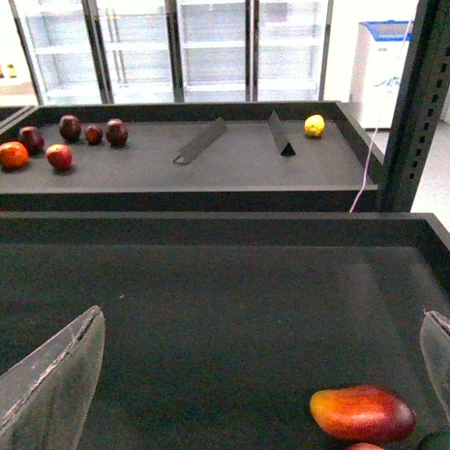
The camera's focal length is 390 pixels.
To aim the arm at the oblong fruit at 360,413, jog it 0.147 meters right and 0.342 meters down.
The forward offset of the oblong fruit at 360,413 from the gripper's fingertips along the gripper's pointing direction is 0.215 meters.
